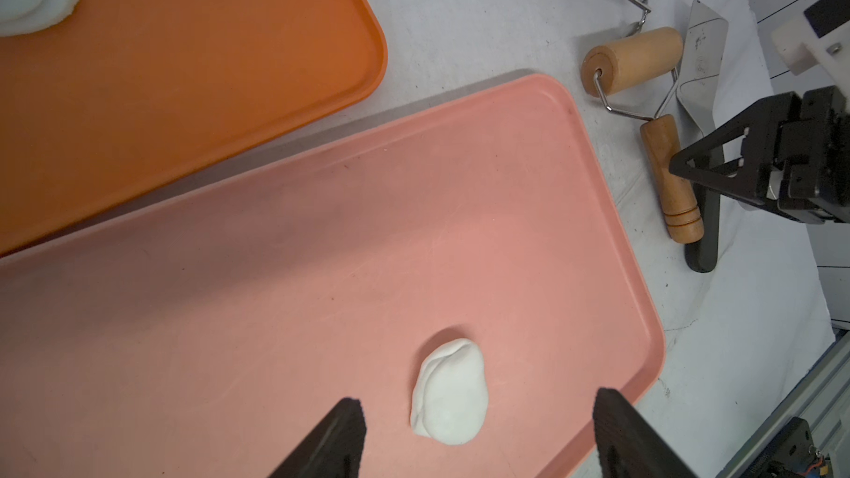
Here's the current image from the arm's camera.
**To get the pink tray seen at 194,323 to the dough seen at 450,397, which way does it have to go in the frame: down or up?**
Down.

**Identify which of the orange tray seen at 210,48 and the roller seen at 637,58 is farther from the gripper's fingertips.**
The roller.

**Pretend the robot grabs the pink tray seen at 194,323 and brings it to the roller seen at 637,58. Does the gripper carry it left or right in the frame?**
Right.

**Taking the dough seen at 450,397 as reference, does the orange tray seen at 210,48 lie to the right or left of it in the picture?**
Left.

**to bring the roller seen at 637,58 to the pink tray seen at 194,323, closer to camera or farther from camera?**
Closer.

